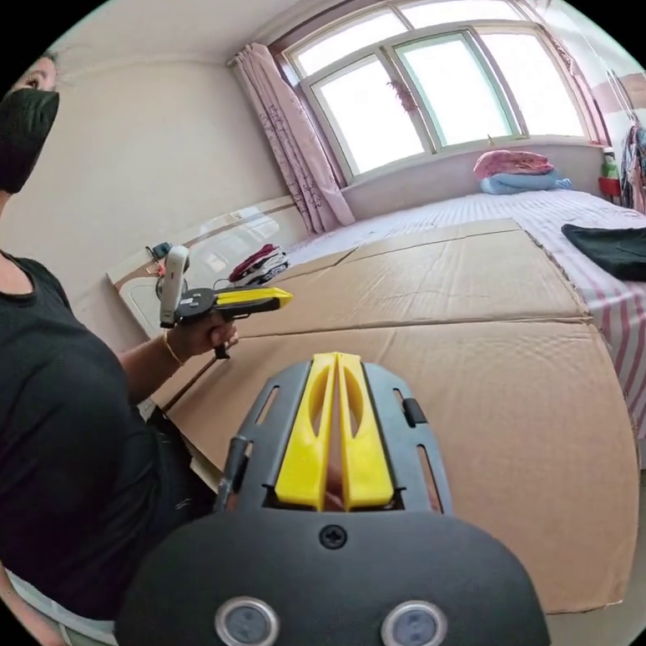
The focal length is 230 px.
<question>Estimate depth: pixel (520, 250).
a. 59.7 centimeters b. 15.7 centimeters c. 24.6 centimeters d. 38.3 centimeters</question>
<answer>d.</answer>
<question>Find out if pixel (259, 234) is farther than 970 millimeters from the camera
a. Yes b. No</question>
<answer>a.</answer>
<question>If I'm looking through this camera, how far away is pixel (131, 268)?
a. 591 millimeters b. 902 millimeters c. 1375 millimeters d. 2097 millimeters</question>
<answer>c.</answer>
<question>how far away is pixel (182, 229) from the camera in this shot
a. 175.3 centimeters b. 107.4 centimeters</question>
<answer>a.</answer>
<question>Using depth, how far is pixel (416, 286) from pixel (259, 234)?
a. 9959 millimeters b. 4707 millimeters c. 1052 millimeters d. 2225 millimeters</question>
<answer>d.</answer>
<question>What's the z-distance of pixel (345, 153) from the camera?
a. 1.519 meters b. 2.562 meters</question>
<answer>b.</answer>
